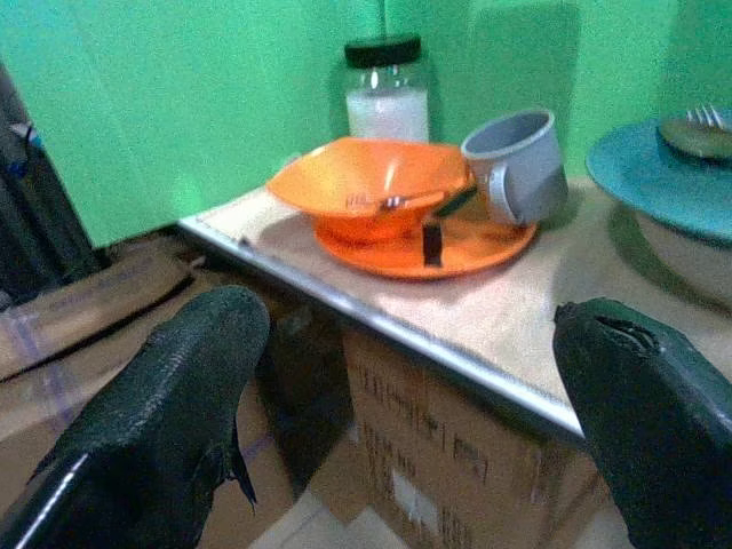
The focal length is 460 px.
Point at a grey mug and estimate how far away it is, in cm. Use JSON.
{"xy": [517, 162], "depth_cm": 36.0}
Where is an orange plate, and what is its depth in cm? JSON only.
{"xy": [480, 246], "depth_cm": 38.8}
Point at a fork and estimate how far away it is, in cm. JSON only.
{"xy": [708, 113], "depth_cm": 35.3}
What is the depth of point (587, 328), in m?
0.085
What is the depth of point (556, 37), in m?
0.444
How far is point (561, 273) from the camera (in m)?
0.349
